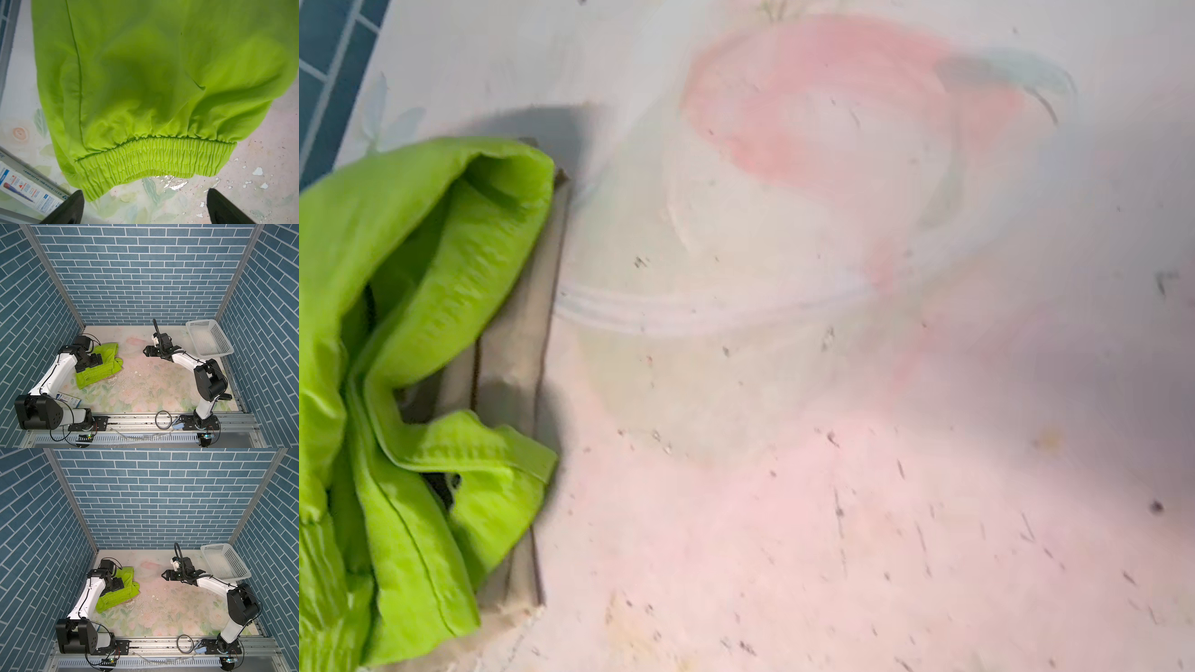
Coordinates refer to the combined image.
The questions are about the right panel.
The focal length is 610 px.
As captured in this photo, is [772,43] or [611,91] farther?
[611,91]

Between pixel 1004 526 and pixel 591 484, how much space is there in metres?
0.180

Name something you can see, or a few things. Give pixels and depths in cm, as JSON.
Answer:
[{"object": "beige shorts", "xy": [515, 357], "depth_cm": 31.8}]

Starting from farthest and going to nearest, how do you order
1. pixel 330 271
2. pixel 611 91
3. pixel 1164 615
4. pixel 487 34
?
1. pixel 487 34
2. pixel 611 91
3. pixel 330 271
4. pixel 1164 615

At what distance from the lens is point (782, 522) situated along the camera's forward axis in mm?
228

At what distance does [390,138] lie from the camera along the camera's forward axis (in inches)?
19.23

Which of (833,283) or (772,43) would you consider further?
(772,43)

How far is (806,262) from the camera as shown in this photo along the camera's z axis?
0.836 ft

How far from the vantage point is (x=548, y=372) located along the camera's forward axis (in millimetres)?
318

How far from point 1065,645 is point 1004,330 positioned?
3.65 inches

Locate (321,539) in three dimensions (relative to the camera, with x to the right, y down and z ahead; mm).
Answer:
(-183, 82, 251)

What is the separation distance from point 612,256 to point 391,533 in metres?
0.160

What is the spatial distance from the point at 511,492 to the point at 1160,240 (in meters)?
0.264

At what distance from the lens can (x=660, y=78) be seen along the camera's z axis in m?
0.332

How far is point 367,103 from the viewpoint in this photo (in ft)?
1.731

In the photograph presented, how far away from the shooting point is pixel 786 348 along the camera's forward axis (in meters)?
0.249

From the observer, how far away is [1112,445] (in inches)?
7.19

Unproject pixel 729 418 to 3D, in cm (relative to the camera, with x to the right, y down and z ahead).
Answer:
(-0.8, 3.4, 25.4)
